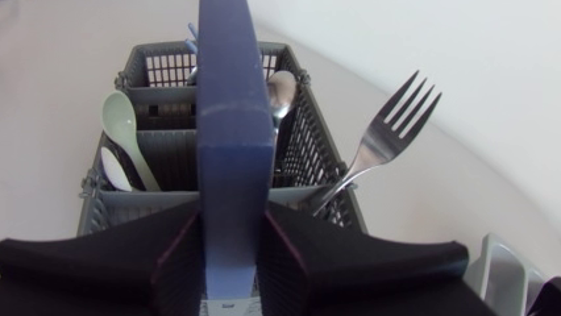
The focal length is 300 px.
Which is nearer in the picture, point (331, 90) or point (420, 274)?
point (420, 274)

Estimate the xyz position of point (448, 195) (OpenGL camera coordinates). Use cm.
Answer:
(25.4, -6.2, -39.9)

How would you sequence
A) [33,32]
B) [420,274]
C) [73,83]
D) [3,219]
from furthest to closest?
1. [33,32]
2. [73,83]
3. [3,219]
4. [420,274]

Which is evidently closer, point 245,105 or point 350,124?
point 245,105

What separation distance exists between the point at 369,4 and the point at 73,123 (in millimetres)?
516

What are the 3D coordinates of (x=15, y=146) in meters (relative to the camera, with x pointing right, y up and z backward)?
(-0.309, 0.004, -0.250)

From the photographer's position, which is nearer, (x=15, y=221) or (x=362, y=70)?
(x=15, y=221)

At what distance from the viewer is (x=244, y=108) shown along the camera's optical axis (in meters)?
0.08

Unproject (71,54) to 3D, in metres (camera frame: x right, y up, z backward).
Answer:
(-0.343, 0.167, -0.386)

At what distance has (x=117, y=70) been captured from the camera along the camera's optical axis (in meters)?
0.39

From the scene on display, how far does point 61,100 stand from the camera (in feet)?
1.04

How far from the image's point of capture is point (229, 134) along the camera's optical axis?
0.246ft

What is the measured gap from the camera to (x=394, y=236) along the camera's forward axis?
326mm

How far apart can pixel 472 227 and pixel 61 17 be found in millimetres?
850

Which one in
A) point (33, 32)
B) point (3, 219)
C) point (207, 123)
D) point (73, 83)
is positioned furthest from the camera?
point (33, 32)

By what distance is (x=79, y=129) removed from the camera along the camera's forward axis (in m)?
0.30

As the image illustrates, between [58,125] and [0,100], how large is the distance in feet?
0.42

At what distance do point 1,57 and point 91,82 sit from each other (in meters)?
0.23

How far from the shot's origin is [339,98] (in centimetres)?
48.6

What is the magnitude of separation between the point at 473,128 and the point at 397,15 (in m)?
0.26

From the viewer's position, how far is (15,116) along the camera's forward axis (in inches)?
10.85

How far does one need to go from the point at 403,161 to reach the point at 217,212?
0.40 m

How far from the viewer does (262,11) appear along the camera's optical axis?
0.60 m
